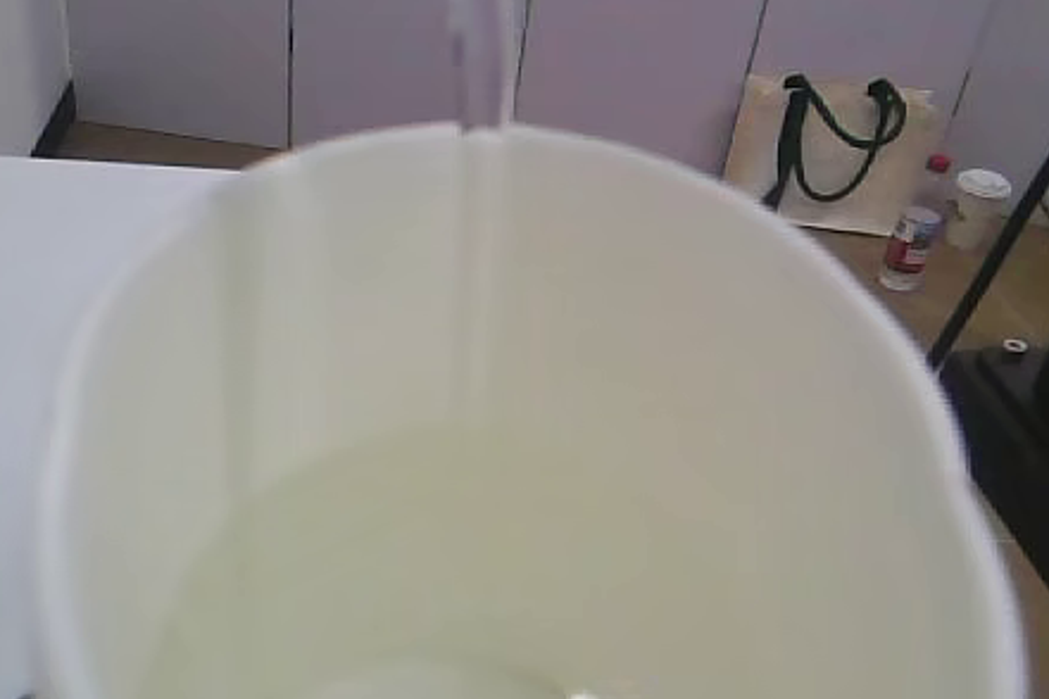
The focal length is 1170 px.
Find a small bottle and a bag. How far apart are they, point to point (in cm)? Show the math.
Small bottle: pixel (914, 236), depth ~ 213.8 cm
Bag: pixel (836, 153), depth ~ 217.7 cm
Gap in the image plane ~ 20.4 cm
Depth gap = 217.7 - 213.8 = 3.9 cm
Straight-line distance = sqrt(gap in the image plane**2 + depth gap**2) = sqrt(20.4**2 + 3.9**2) = 20.8 cm
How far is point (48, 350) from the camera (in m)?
0.37
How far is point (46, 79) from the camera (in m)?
1.87
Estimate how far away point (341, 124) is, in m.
2.09
